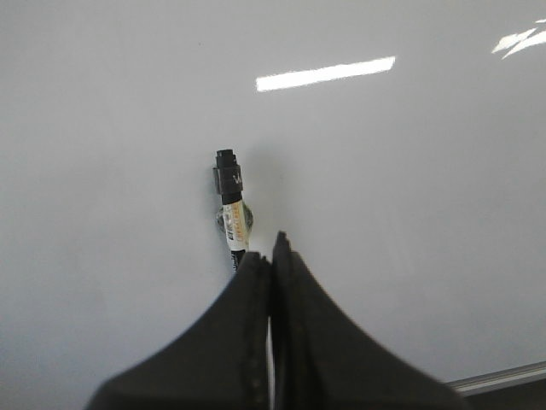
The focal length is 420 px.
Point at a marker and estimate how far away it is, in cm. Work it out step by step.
Position in the image: (228, 179)
Endpoints: (222, 211), (243, 208)
Span in pixels = sqrt((243 - 222)**2 + (211 - 208)**2) = 21 px
Actual span ~ 1.7 cm
Distance from the camera = focal length * actual span / span in pixels = 420 * 1.7 / 21 = 34.0 cm
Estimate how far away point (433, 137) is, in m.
0.36
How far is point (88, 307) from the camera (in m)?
0.36
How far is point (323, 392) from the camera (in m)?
0.06
